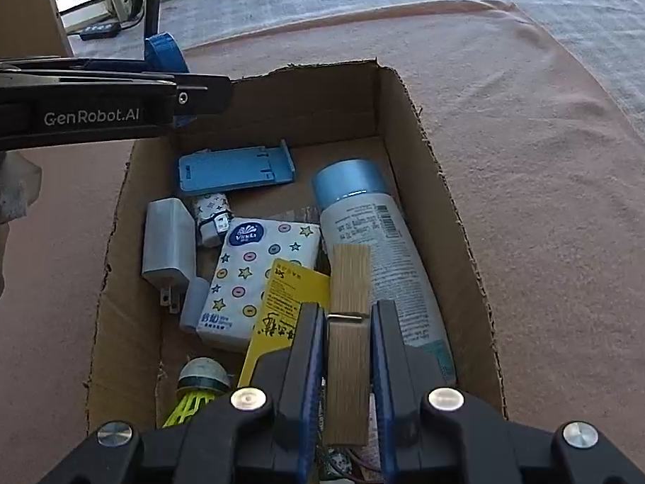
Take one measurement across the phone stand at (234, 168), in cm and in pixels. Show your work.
Actual span: about 8.1 cm
Opposite edges: (177, 176), (292, 161)
Span in the image = sqrt((292 - 177)^2 + (176 - 161)^2) = 116 px
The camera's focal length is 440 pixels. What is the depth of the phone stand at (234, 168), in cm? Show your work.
Depth = focal length * actual span / span in the image = 440 * 8.1 / 116 = 30.7 cm
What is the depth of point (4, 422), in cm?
19.4
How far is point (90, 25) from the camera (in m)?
0.522
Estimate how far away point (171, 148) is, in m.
0.298
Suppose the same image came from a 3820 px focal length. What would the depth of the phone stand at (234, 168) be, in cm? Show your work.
Depth = focal length * actual span / span in the image = 3820 * 8.1 / 116 = 266.7 cm
